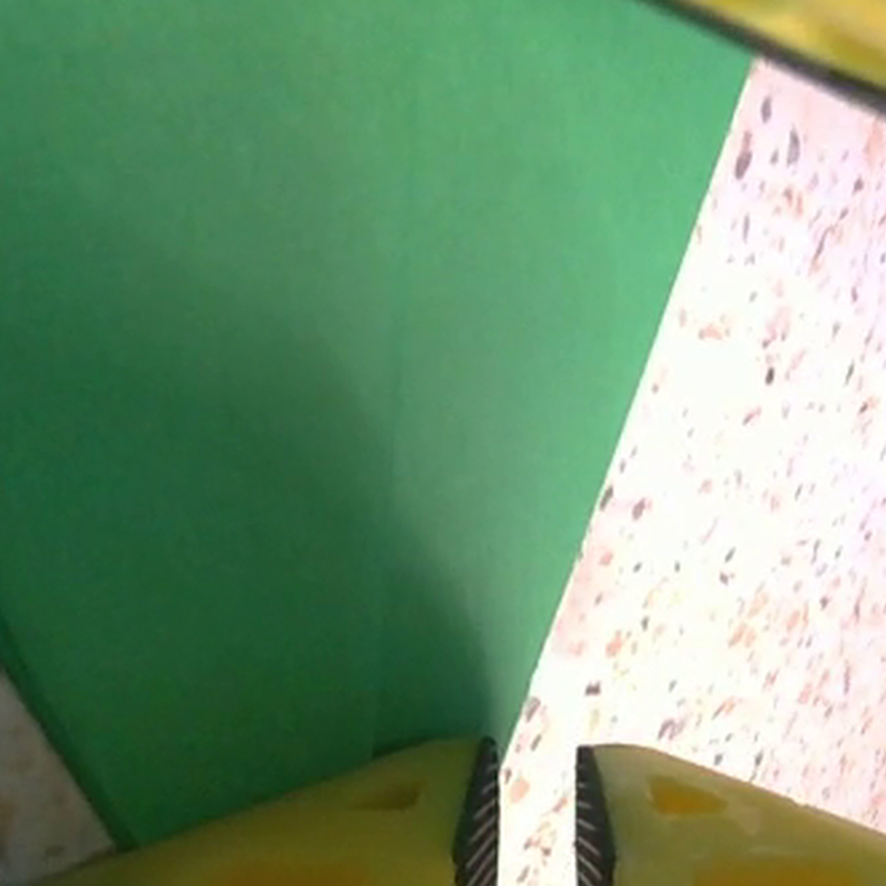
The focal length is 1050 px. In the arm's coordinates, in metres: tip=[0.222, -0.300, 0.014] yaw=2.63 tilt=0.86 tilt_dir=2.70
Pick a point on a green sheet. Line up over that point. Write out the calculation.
Green sheet: pixel (212, 212)
Spot straight below the gripper: (477, 757)
Offset right in the image ~ -0.021 m
Offset up in the image ~ 0.055 m
Image right, in the arm's axes = (cos(yaw), sin(yaw)) = (cos(2.63), sin(2.63)) = (-0.872, 0.490)
Image up, in the arm's axes = (-sin(yaw), cos(yaw)) = (-0.490, -0.872)
Move = offset right * image right + offset up * image up = -0.021 * (-0.872, 0.490) + 0.055 * (-0.490, -0.872) = (-0.009, -0.058) m
New position = tip + move = (0.222, -0.300) + (-0.009, -0.058) = (0.213, -0.358) m
Length of the move = sqrt((-0.009)**2 + (-0.058)**2) = 0.059 m
Lined up before the move (within 0.02 m)? 0.059 >= 0.02, so no
